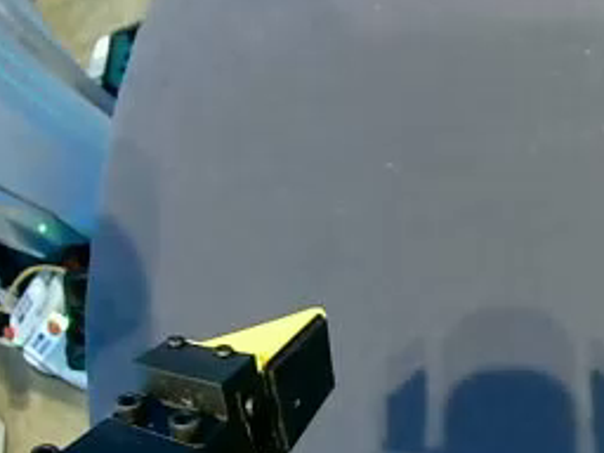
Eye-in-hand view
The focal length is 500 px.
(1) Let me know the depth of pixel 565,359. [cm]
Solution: 22.3
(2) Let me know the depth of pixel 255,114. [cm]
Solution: 33.5
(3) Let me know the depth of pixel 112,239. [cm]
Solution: 36.1
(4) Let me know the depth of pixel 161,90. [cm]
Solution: 37.9
